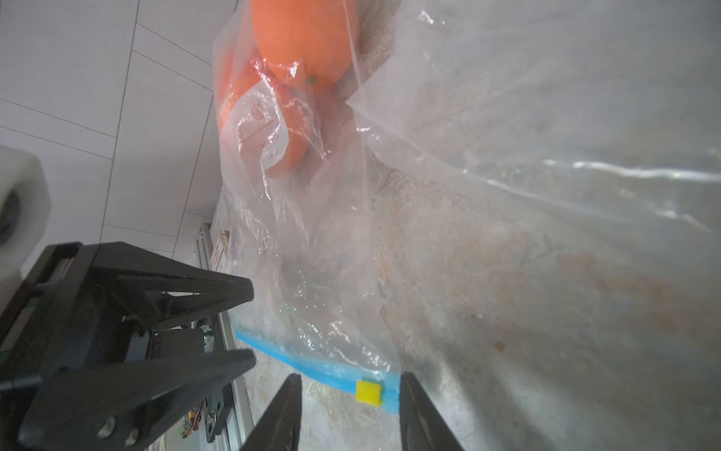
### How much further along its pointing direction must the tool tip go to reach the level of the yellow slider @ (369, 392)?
It's 0.9 in.

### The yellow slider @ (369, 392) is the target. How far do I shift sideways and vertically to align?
0.3 in to the right and 1.7 in down to line up with the yellow slider @ (369, 392).

